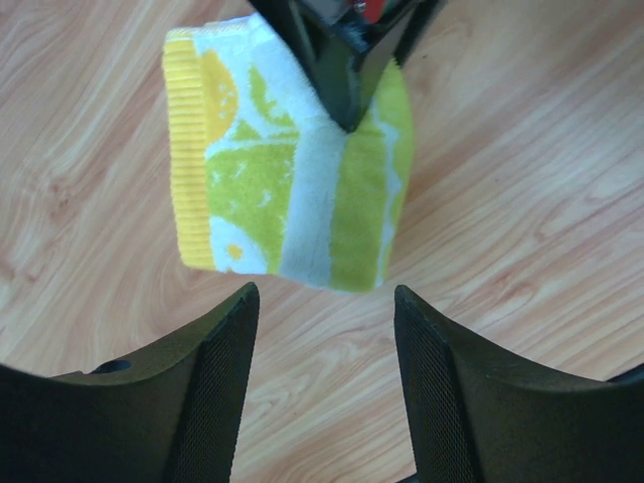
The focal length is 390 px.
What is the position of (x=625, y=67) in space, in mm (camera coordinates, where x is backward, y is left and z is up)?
(-151, -116, 69)

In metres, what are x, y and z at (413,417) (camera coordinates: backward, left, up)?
(-0.117, -0.025, -0.052)

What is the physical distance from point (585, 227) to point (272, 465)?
23.0 cm

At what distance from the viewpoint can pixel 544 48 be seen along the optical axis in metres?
0.158

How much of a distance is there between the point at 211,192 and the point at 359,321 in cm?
10.2

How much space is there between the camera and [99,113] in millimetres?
233

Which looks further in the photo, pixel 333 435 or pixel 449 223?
pixel 333 435

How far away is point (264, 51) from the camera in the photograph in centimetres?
17.5

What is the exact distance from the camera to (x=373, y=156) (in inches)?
6.25

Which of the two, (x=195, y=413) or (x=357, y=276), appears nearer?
(x=195, y=413)

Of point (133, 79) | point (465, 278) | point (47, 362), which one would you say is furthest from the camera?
point (47, 362)

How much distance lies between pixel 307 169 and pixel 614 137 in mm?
127

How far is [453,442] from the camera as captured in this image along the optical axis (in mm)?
80

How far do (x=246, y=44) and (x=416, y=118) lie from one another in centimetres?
8.5

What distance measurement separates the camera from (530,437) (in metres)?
0.054

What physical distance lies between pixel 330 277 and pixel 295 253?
0.068 feet

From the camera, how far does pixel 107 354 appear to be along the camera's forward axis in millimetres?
279

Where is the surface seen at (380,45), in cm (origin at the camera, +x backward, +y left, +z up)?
(-9.4, -1.3, 4.8)

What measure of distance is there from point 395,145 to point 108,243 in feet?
0.657

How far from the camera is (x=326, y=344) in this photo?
0.727 ft

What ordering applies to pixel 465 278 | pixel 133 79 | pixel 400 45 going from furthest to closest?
pixel 133 79 > pixel 465 278 > pixel 400 45

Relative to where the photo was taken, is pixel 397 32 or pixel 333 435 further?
pixel 333 435

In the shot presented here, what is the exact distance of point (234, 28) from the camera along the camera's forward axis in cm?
18.1
